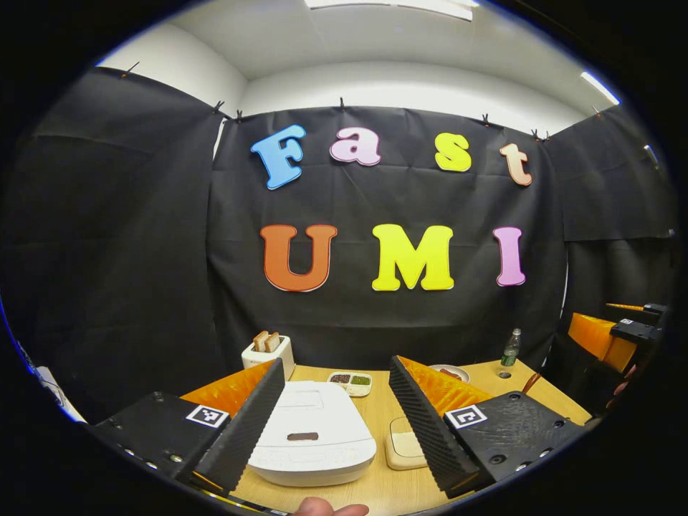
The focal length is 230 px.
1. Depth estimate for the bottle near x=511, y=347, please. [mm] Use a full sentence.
From the viewpoint of this photo, the bottle near x=511, y=347 is 551 millimeters away.
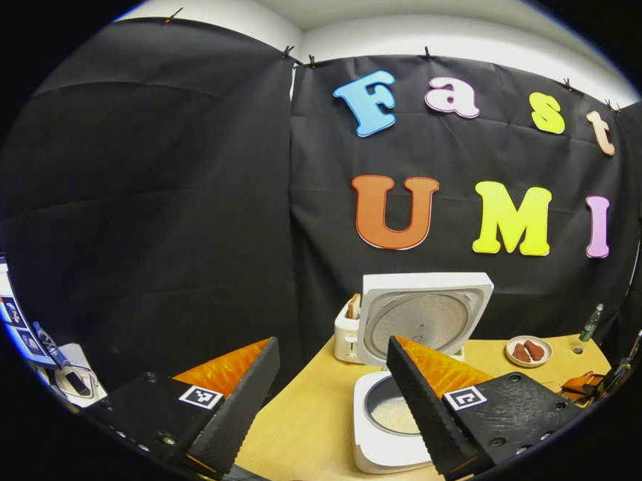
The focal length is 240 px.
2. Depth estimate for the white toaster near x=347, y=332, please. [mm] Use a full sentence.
From the viewpoint of this photo, the white toaster near x=347, y=332 is 572 millimeters away.
